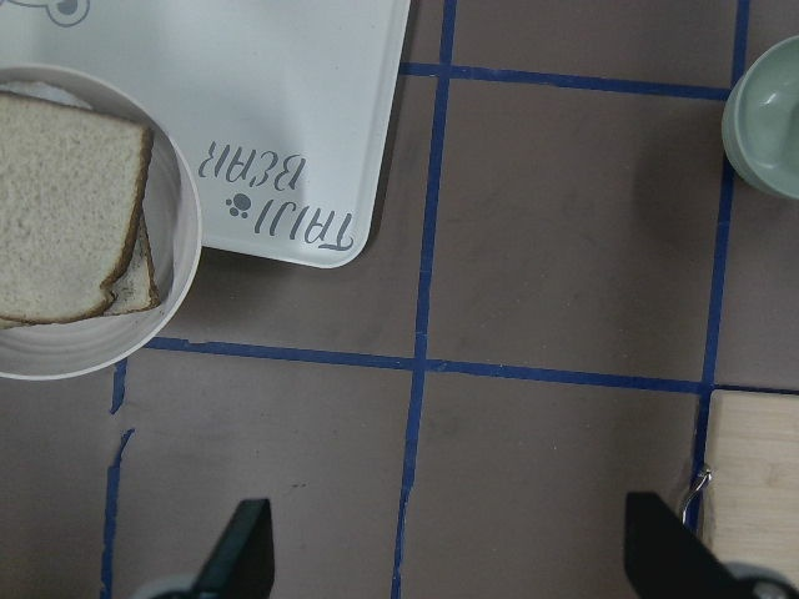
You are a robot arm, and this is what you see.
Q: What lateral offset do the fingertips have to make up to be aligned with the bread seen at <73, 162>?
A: Looks like 20.7 cm left.
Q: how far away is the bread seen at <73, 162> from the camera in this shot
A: I'd say 34.2 cm.
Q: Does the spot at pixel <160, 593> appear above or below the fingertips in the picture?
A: The spot at pixel <160, 593> appears below the fingertips in the picture.
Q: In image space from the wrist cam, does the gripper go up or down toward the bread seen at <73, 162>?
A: Camera frame says up.
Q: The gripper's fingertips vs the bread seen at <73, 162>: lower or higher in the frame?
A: In the frame, the gripper's fingertips appear lower than the bread seen at <73, 162>.
